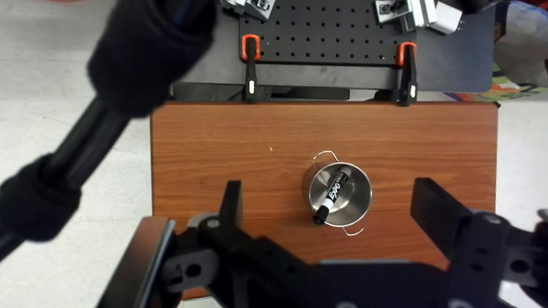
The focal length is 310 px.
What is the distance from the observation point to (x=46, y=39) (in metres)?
1.185

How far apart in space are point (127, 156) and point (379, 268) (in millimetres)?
1301

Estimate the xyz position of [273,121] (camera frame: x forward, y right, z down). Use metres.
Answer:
(0.518, -0.002, -0.056)

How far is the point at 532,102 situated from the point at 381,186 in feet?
4.681

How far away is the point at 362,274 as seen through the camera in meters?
0.092

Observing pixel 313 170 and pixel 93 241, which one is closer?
pixel 313 170

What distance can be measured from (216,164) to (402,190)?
32.3 cm

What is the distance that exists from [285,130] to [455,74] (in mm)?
315

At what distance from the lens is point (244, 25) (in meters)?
0.506

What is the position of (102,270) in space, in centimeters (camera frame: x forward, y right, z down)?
(124.1, -68.0, 45.6)

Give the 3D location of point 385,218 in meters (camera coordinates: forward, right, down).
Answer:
(0.545, 0.191, 0.110)

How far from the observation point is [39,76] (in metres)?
1.192

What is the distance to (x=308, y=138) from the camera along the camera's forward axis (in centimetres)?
52.6

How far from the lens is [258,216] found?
520 mm

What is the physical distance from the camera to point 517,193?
4.925 ft

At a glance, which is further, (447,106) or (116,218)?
(116,218)

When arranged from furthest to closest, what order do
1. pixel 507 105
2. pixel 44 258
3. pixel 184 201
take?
1. pixel 507 105
2. pixel 44 258
3. pixel 184 201

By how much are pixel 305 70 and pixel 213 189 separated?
9.81 inches

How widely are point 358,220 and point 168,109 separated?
0.366 m

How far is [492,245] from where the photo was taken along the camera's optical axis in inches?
3.78

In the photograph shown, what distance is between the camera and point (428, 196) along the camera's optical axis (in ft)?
0.482

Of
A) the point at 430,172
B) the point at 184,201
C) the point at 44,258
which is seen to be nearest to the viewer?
the point at 184,201

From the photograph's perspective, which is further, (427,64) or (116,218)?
(116,218)
